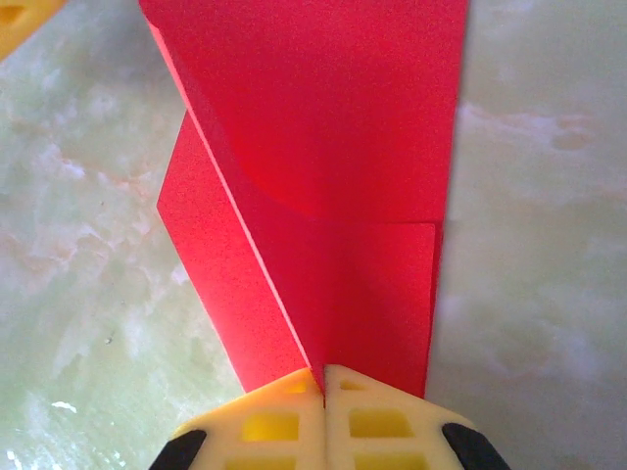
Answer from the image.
In this photo, of the point at (x=22, y=370) and the point at (x=115, y=56), the one closer to the camera is the point at (x=22, y=370).
The distance between the camera and the point at (x=176, y=142) comes out to 14.2 cm.
The estimated depth of the point at (x=585, y=125) from the camera is 9.0 cm.
In this image, the depth of the point at (x=42, y=61) is roughly 19.9 cm.
The point at (x=387, y=164) sits 10.5 cm from the camera.
A straight line from the point at (x=22, y=370) to the point at (x=585, y=125) would be 20.1 cm long.
The image puts the point at (x=50, y=394) at a depth of 13.5 cm.
